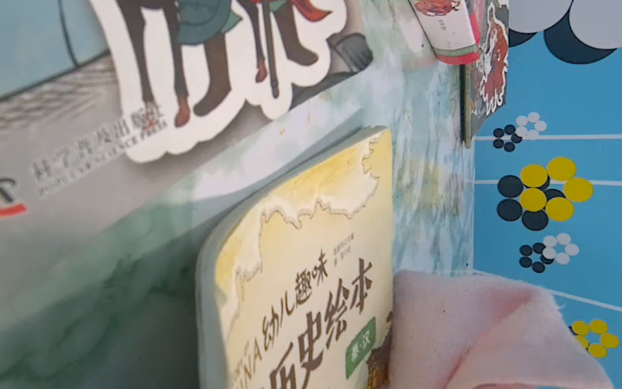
From where the picture was taken, the book located at (306, 300) is about 0.15 metres away.
From the lens, the surface at (426, 72) is about 0.35 metres away.
Between the surface at (507, 78) and the surface at (327, 107), the lens is nearest to the surface at (327, 107).
Comparing the surface at (388, 114) and the surface at (64, 374), the smaller distance from the camera belongs to the surface at (64, 374).
Between the surface at (489, 313) and the surface at (10, 73), the more distant from the lens is the surface at (489, 313).
